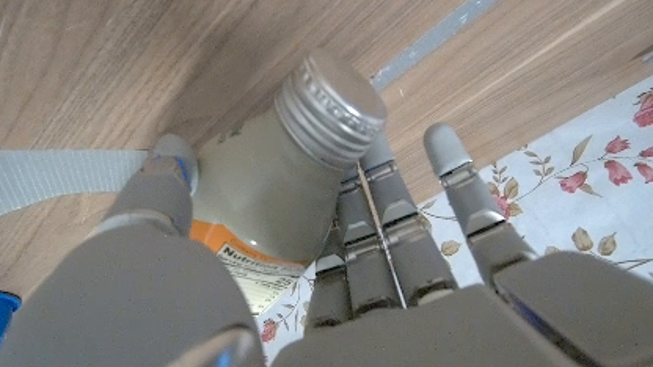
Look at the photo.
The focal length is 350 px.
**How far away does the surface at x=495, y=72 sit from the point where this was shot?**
320 mm.

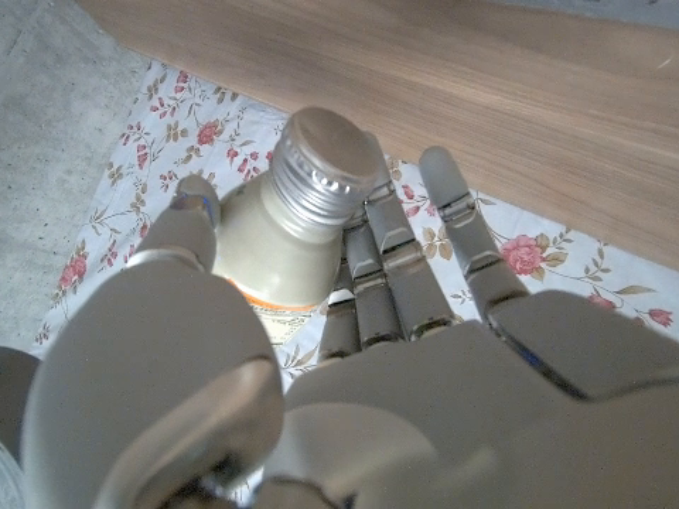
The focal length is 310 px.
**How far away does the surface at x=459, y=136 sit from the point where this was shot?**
359 mm.

